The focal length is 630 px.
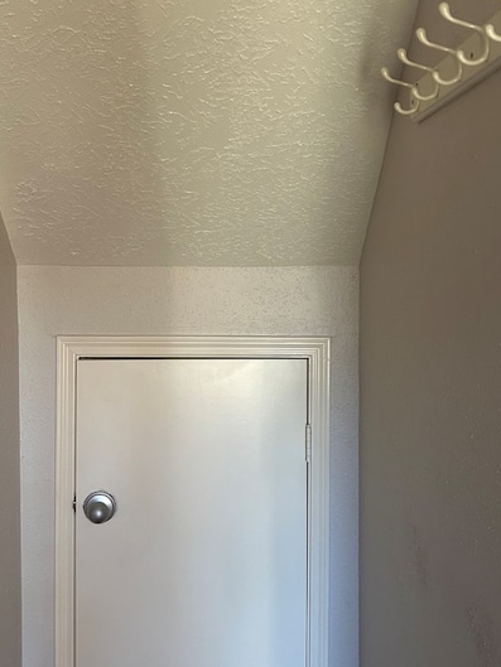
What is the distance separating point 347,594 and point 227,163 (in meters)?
1.16

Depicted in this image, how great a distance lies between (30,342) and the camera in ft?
5.19

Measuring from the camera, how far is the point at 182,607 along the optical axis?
168cm

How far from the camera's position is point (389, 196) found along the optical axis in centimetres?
134

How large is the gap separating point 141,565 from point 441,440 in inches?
36.4

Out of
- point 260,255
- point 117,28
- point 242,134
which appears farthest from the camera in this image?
point 260,255

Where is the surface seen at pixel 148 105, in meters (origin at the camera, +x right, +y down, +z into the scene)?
(-0.20, -0.45, 1.19)

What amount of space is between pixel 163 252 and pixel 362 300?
0.51 meters

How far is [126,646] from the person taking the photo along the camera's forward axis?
66.1 inches

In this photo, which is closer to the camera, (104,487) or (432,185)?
(432,185)

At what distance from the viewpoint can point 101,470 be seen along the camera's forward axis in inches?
64.3

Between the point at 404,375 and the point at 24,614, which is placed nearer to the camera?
the point at 404,375

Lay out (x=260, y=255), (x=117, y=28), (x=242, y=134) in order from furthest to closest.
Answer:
(x=260, y=255)
(x=242, y=134)
(x=117, y=28)

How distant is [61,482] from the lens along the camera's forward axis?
163 cm

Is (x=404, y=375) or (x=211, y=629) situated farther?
(x=211, y=629)

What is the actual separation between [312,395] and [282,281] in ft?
1.01

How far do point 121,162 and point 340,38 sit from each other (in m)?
0.50

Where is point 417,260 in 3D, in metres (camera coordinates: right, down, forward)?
(0.31, -0.14, 1.18)

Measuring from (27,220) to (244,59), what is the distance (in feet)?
2.09

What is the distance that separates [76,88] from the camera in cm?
115

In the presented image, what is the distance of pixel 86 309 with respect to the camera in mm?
1587

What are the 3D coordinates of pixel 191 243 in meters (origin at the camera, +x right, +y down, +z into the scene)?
(-0.15, -0.22, 1.52)

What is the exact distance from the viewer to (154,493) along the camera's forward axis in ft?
5.40
